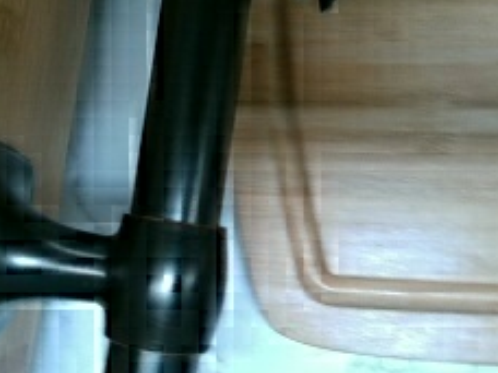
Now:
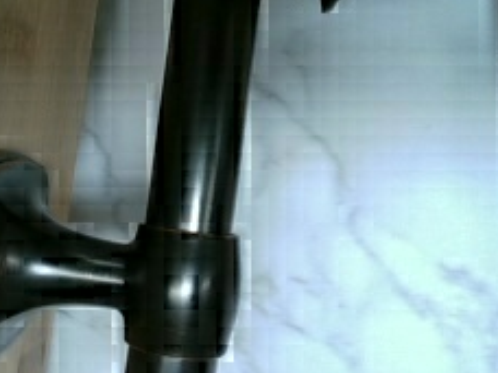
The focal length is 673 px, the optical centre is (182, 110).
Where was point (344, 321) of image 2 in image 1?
hidden
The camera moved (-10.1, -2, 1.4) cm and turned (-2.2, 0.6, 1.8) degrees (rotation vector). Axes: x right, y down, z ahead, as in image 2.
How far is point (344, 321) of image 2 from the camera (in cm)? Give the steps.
Same point in image 1: hidden, so can't triangulate
Depth by eye: about 22.5 cm
